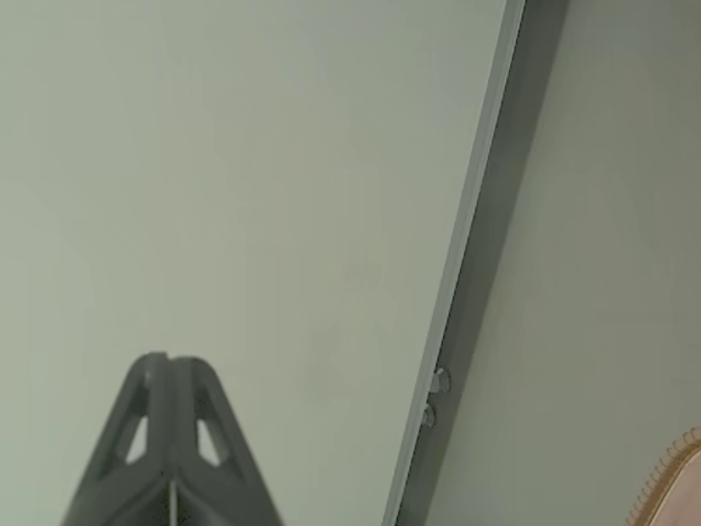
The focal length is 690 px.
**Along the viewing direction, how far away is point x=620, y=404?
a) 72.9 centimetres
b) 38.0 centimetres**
a)

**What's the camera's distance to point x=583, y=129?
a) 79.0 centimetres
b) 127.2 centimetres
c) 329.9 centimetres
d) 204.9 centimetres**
a)

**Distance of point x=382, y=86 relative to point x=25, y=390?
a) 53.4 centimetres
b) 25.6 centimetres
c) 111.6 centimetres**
a)

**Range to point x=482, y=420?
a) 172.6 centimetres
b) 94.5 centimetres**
b)

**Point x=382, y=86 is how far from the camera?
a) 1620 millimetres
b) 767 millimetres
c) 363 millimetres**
b)

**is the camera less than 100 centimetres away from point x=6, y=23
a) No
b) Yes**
b)

